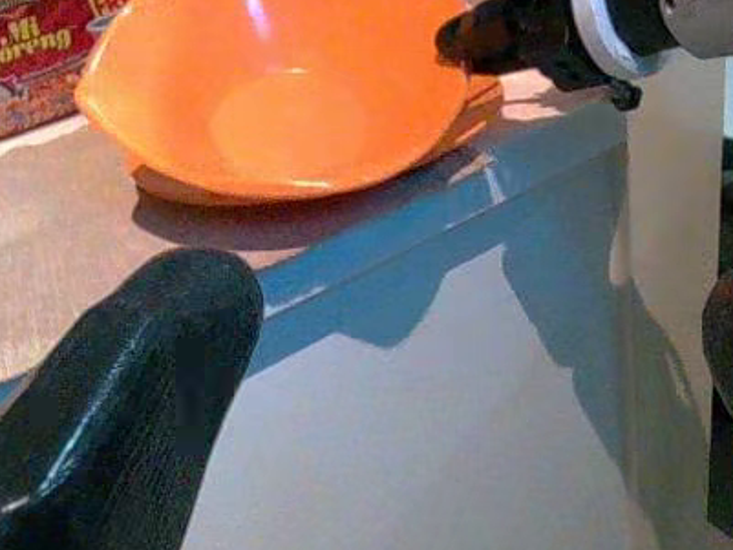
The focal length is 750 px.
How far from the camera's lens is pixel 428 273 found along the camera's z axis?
425 mm

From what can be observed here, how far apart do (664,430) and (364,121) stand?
0.39 m

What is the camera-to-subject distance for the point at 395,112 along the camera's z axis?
411mm

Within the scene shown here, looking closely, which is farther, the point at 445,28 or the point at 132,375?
the point at 445,28

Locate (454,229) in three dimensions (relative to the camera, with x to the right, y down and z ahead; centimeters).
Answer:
(5.0, -2.6, 42.0)

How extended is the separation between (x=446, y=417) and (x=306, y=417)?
104mm

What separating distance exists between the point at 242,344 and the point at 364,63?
14.42 inches

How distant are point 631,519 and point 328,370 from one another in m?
0.39

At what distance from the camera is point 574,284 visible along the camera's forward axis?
490 millimetres

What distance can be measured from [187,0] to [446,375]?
0.27 metres

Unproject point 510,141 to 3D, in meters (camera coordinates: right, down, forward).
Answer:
(0.080, -0.074, 0.403)

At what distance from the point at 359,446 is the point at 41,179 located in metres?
0.28

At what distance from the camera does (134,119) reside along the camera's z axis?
36.9 cm

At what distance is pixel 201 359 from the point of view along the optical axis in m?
0.09

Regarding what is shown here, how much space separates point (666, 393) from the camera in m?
0.60

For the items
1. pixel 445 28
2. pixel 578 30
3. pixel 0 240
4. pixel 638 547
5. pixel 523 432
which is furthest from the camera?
pixel 638 547

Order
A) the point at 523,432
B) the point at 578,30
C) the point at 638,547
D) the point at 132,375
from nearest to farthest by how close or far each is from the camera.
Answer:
1. the point at 132,375
2. the point at 578,30
3. the point at 523,432
4. the point at 638,547

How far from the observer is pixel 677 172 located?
0.49 meters

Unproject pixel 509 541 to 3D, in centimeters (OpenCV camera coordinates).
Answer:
(11.0, 20.6, 58.2)

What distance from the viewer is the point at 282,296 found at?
36.8cm

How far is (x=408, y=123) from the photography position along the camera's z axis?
39.6cm

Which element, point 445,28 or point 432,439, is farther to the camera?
point 432,439

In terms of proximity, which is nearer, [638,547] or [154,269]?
[154,269]
